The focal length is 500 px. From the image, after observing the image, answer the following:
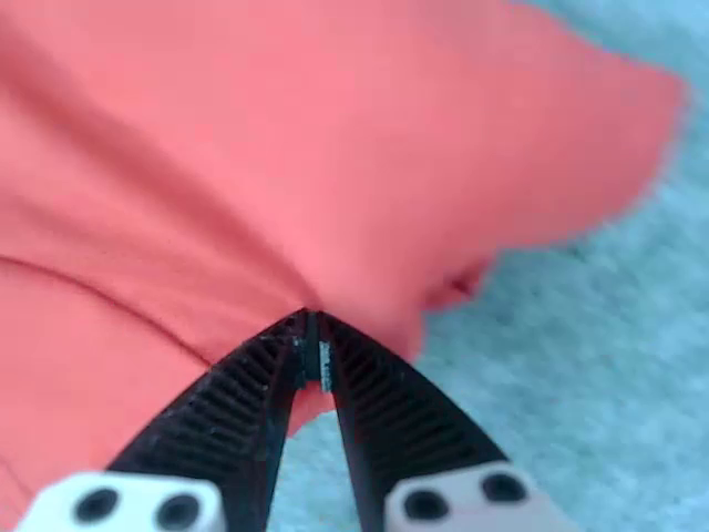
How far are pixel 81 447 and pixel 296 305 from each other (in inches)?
3.34

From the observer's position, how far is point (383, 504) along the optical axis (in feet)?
0.254

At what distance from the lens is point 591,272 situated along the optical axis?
4.61 inches

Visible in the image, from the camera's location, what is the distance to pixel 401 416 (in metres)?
0.095

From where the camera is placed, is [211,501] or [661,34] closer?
[211,501]

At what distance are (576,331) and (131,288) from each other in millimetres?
117

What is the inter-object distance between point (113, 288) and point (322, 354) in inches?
2.46

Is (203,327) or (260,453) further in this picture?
(203,327)

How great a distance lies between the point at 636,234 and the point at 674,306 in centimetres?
2.2

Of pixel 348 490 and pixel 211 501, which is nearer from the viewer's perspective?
pixel 211 501

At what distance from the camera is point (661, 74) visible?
99 millimetres

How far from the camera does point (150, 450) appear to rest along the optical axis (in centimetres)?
8.5

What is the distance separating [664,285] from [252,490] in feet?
0.329

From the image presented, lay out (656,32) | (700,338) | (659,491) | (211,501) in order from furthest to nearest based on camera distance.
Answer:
(659,491) → (700,338) → (656,32) → (211,501)

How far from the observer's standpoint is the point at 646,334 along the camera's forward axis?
4.83 inches

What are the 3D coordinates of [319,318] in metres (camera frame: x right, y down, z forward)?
(-0.007, 0.015, 0.129)

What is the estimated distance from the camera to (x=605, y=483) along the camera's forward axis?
0.146 meters

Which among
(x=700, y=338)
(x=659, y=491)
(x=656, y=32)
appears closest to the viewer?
(x=656, y=32)

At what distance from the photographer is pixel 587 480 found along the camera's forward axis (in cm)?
14.5

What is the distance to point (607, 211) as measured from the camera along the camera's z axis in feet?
0.361

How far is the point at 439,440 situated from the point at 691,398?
0.276 feet

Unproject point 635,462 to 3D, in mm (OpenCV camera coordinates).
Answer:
(81, 57, 141)

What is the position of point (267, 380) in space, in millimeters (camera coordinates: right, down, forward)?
(-17, 25, 105)
